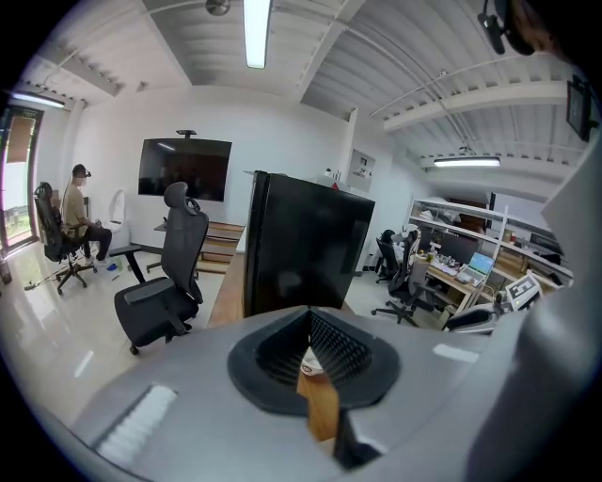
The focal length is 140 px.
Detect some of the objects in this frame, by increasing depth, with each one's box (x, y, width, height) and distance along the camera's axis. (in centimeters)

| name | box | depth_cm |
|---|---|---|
| small white object | [301, 347, 23, 29] | 26.3 |
| black office chair | [372, 233, 64, 94] | 132.0 |
| black office chair | [375, 239, 24, 44] | 226.5 |
| black monitor | [419, 230, 13, 22] | 239.7 |

